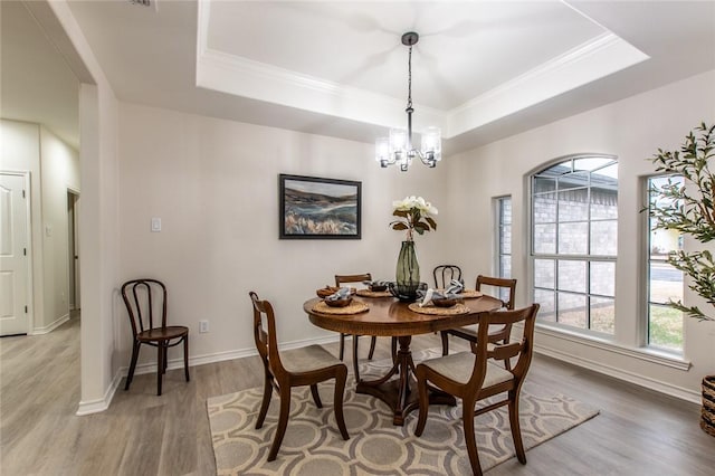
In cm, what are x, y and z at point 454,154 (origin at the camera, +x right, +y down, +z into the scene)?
(139, -120, 475)

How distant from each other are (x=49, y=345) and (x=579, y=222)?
5.94m

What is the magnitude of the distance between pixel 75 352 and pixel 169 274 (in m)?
1.55

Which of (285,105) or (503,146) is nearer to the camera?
(285,105)

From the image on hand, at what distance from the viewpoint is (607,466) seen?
1.77 m

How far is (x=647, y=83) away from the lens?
264cm

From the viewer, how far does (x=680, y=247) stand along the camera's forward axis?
2625 mm

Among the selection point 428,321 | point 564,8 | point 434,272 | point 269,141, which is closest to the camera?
point 428,321

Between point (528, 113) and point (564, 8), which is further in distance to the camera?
point (528, 113)

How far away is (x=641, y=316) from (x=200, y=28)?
4.16 m

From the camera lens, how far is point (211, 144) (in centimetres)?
335

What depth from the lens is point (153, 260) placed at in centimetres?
312

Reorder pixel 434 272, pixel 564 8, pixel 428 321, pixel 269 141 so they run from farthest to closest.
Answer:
1. pixel 434 272
2. pixel 269 141
3. pixel 564 8
4. pixel 428 321

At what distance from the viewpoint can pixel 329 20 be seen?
92.9 inches

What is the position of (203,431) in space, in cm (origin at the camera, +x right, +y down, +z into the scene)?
(-98, 123, 210)

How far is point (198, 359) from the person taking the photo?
3264mm

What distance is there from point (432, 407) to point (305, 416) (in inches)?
36.1

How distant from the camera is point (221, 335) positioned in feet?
11.1

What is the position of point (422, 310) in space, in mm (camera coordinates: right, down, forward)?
(410, 452, 2072)

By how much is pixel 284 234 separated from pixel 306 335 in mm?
1215

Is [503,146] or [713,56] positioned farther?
[503,146]

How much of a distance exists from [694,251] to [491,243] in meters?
1.90

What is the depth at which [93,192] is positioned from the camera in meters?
2.37
